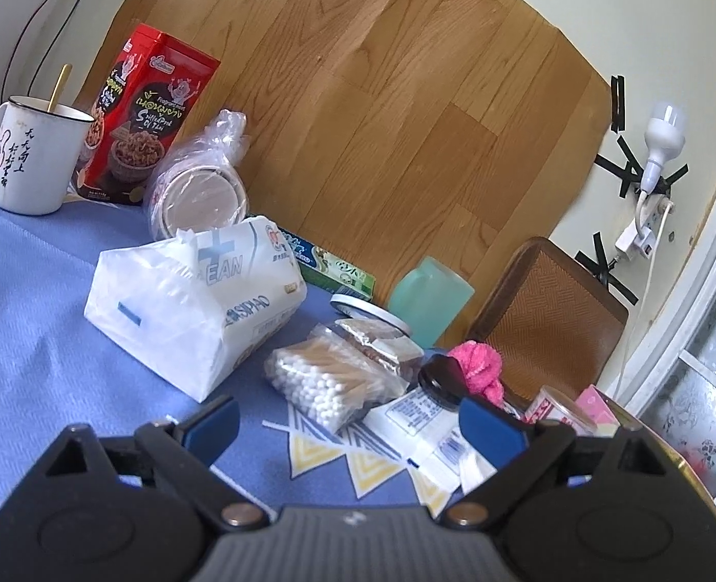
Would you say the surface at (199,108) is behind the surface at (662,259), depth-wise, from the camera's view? no
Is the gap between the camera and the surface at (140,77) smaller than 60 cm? yes
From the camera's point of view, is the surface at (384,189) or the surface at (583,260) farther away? the surface at (583,260)
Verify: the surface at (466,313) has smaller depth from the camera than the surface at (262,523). no
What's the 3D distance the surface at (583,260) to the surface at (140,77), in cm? ~70.5 cm
